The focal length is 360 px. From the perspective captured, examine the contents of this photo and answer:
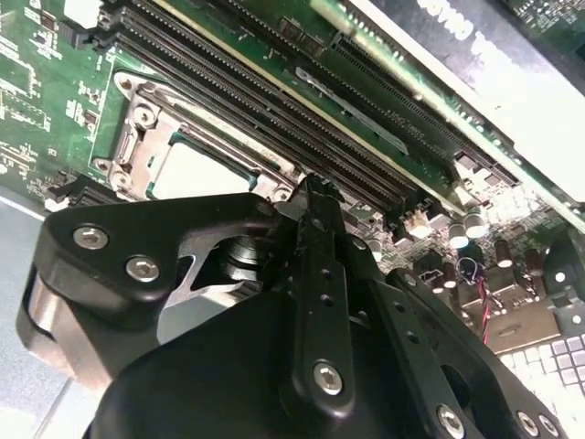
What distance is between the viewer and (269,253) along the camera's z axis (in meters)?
0.113

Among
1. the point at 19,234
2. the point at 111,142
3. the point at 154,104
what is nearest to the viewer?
the point at 154,104

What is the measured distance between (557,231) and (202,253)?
0.523 feet

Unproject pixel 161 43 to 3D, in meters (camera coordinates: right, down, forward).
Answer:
(-0.047, -0.063, 0.131)

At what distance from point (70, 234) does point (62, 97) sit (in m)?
0.123

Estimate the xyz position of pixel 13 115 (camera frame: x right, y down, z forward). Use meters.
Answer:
(-0.134, -0.049, 0.173)

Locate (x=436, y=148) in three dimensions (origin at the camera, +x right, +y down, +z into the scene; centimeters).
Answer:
(5.8, -2.8, 14.5)

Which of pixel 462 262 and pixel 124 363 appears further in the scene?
pixel 462 262

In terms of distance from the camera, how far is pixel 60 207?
190 millimetres

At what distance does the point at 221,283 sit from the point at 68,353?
0.043 m

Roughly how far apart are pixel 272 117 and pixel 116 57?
6.6 centimetres

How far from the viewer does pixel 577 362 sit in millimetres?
150

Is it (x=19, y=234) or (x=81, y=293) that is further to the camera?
(x=19, y=234)

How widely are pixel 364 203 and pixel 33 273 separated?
13.1cm

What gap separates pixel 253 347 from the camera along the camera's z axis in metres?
0.070

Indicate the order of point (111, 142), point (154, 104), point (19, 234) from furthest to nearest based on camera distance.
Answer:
point (19, 234) → point (111, 142) → point (154, 104)

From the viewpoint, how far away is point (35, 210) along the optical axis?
21.7 cm

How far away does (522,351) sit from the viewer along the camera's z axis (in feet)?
0.557

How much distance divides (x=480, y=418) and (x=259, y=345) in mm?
54

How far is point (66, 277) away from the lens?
0.216 ft

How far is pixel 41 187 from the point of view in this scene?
0.688ft

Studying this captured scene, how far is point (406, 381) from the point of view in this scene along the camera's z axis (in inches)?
2.69

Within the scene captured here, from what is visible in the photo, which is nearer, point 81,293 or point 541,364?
point 81,293
